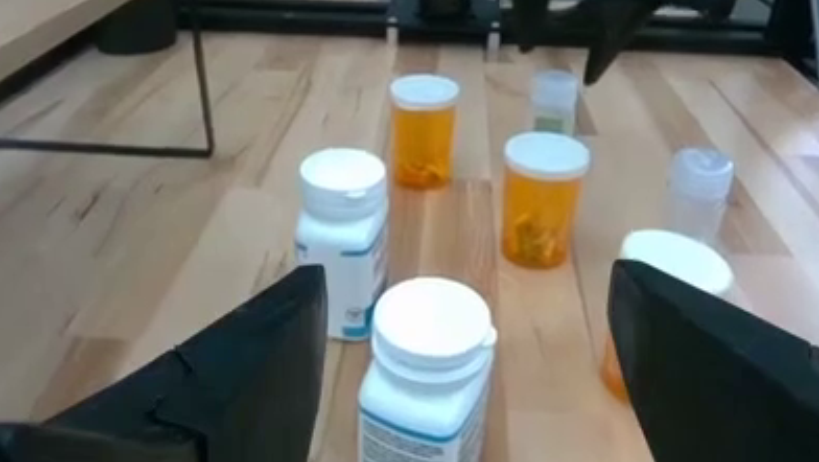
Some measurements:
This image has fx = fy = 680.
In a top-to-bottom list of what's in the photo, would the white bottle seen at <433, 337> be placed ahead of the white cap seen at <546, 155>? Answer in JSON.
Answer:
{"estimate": "no"}
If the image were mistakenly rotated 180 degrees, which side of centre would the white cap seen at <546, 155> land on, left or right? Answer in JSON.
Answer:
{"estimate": "left"}
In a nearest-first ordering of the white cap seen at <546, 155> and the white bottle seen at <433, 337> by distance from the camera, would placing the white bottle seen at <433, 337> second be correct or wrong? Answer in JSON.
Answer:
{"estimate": "wrong"}
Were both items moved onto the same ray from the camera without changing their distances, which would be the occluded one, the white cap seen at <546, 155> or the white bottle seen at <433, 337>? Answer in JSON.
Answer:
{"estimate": "the white cap"}
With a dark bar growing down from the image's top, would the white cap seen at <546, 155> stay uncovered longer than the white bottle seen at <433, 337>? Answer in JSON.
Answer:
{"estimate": "no"}
